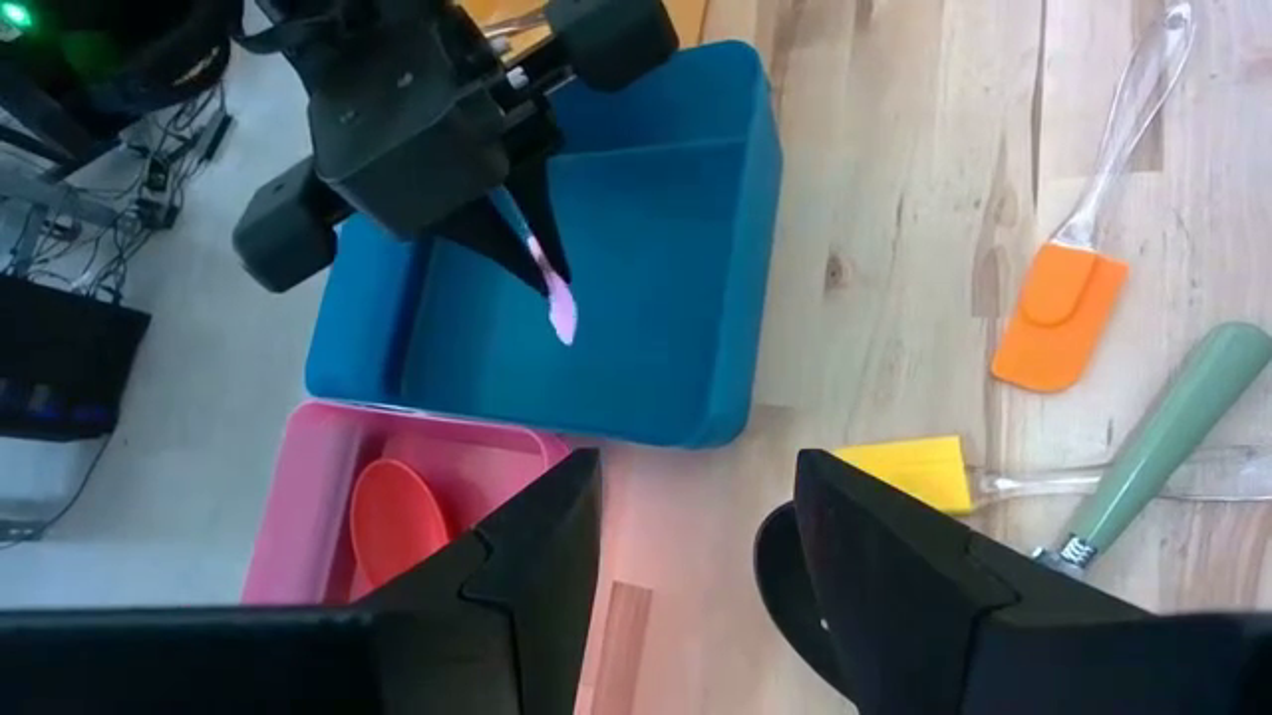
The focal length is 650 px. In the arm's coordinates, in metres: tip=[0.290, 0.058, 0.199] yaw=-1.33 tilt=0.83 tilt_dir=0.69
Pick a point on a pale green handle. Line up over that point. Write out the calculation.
Pale green handle: pixel (1229, 356)
Spot straight below the gripper: (866, 559)
Offset right in the picture ≈ 0.135 m
Offset up in the picture ≈ 0.063 m
Picture right, in the arm's axes = (cos(yaw), sin(yaw)) = (cos(-1.33), sin(-1.33)) = (0.238, -0.971)
Picture up, in the arm's axes = (-sin(yaw), cos(yaw)) = (0.971, 0.238)
Move = offset right * picture right + offset up * picture up = 0.135 * (0.238, -0.971) + 0.063 * (0.971, 0.238) = (0.093, -0.116) m
New position = tip + move = (0.290, 0.058) + (0.093, -0.116) = (0.383, -0.058) m
Length of the move = sqrt(0.093^2 + (-0.116)^2) = 0.149 m
Lined up before the move (within 0.02 m)? 0.149 >= 0.02, so no
